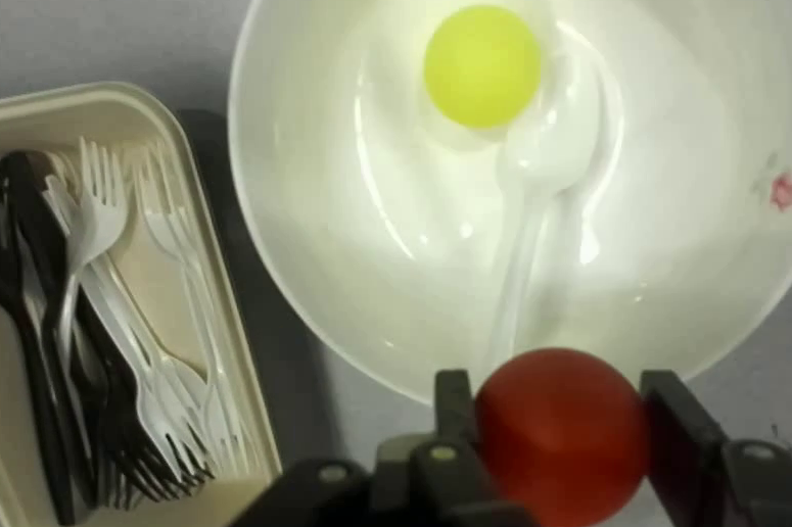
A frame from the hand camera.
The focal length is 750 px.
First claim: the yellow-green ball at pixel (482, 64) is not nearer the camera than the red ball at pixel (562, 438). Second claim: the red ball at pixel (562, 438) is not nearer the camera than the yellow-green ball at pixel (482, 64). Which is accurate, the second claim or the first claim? the first claim
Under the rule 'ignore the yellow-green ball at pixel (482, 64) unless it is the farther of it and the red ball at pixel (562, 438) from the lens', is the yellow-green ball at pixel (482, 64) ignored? no
